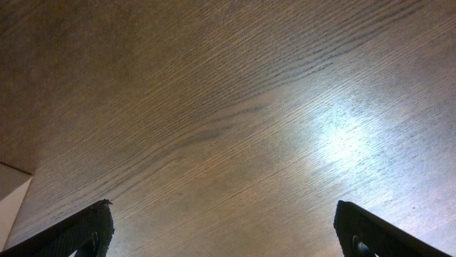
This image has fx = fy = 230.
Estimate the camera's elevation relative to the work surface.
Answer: 9 inches.
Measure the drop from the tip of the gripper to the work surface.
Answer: 6 inches.
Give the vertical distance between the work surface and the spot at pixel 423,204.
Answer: 0 inches.
